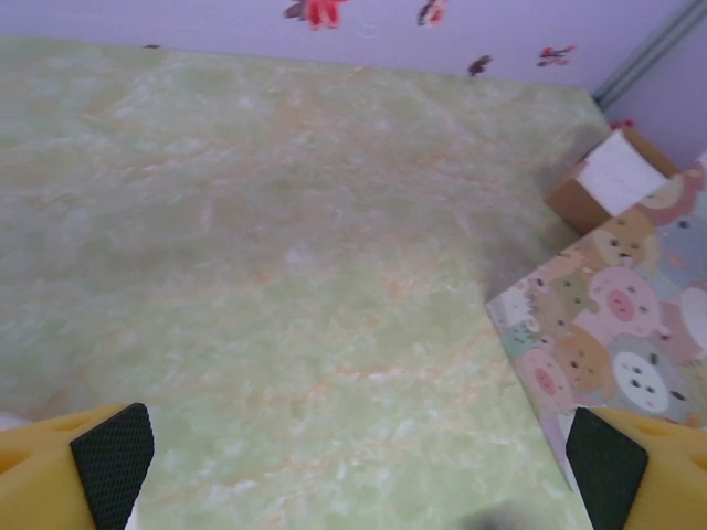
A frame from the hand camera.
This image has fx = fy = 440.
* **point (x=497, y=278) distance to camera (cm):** 53
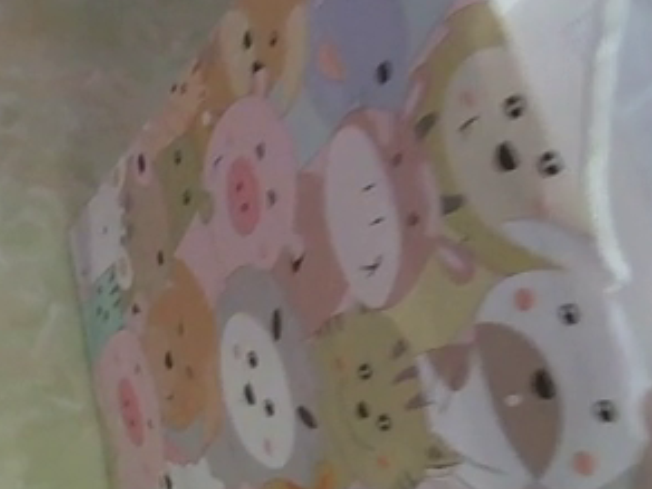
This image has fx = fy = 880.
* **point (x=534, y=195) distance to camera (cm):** 20
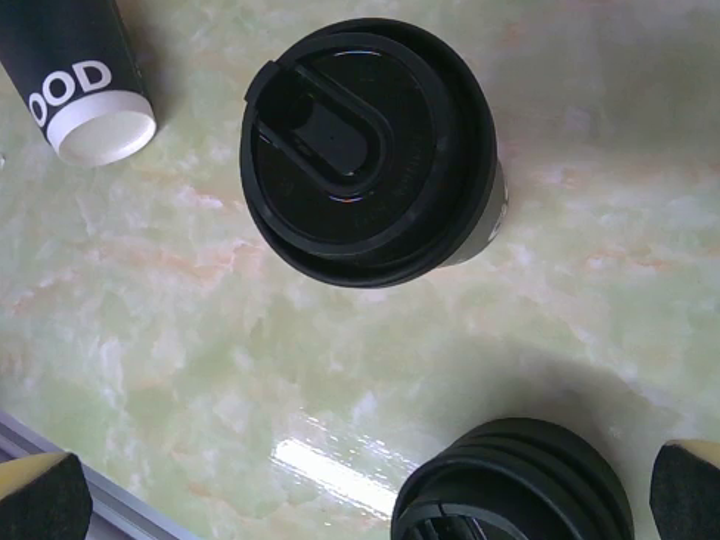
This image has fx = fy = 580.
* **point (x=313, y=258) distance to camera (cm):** 19
